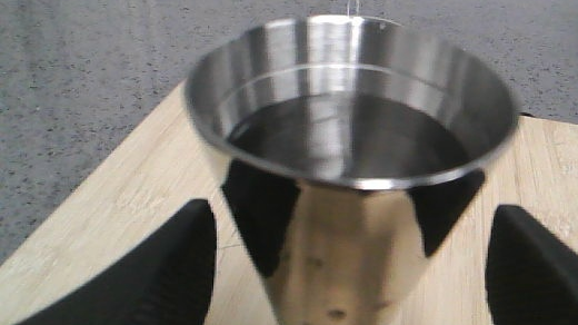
**Please give the three-axis offset from the jaws to the jigger near (x=351, y=133). Give it in millimeters. Number only. Use signs: + is right and up and forward.**
[0, 16, 18]

